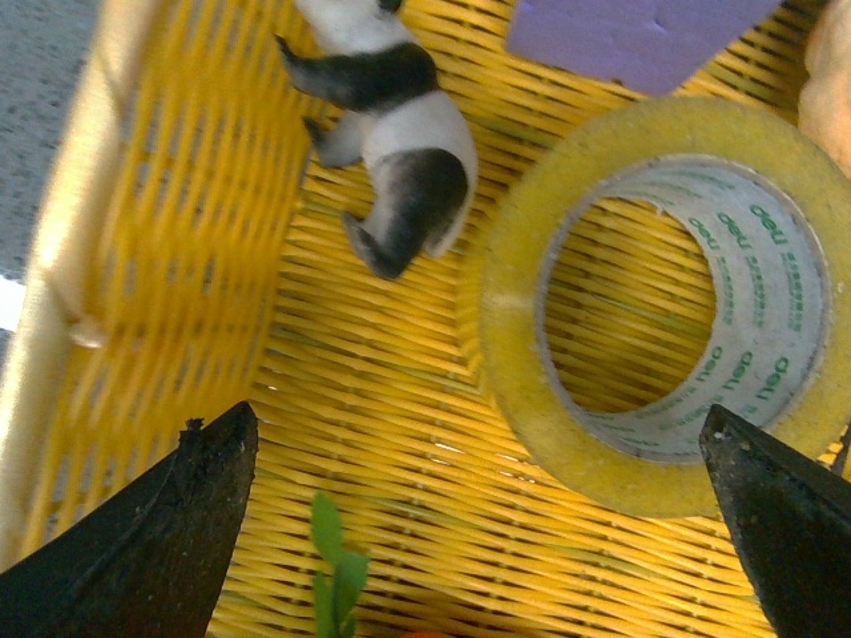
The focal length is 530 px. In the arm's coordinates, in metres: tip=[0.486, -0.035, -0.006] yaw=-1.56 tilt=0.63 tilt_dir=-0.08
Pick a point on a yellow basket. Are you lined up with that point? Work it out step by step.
Yellow basket: pixel (193, 258)
Where the gripper would land if it went straight down: (434, 404)
Gap right in the picture ≈ -0.069 m
Gap up in the picture ≈ 0.039 m
Picture right, in the arm's axes = (cos(yaw), sin(yaw)) = (cos(-1.56), sin(-1.56)) = (0.011, -1.000)
Picture up, in the arm's axes = (-sin(yaw), cos(yaw)) = (1.000, 0.011)
Move = gap right * picture right + gap up * picture up = -0.069 * (0.011, -1.000) + 0.039 * (1.000, 0.011) = (0.038, 0.069) m
Goal = tip + move = (0.486, -0.035) + (0.038, 0.069) = (0.524, 0.034) m
Distance to move = sqrt(0.038^2 + 0.069^2) = 0.079 m
Lined up (within 0.02 m)? 0.079 >= 0.02, so no
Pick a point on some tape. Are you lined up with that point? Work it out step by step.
Tape: pixel (751, 189)
Where the gripper would land if it went straight down: (434, 404)
Gap right in the picture ≈ 0.079 m
Gap up in the picture ≈ 0.061 m
Picture right, in the arm's axes = (cos(yaw), sin(yaw)) = (cos(-1.56), sin(-1.56)) = (0.011, -1.000)
Picture up, in the arm's axes = (-sin(yaw), cos(yaw)) = (1.000, 0.011)
Move = gap right * picture right + gap up * picture up = 0.079 * (0.011, -1.000) + 0.061 * (1.000, 0.011) = (0.062, -0.078) m
Goal = tip + move = (0.486, -0.035) + (0.062, -0.078) = (0.548, -0.113) m
Distance to move = sqrt(0.062^2 + (-0.078)^2) = 0.100 m
Lined up (within 0.02 m)? 0.100 >= 0.02, so no
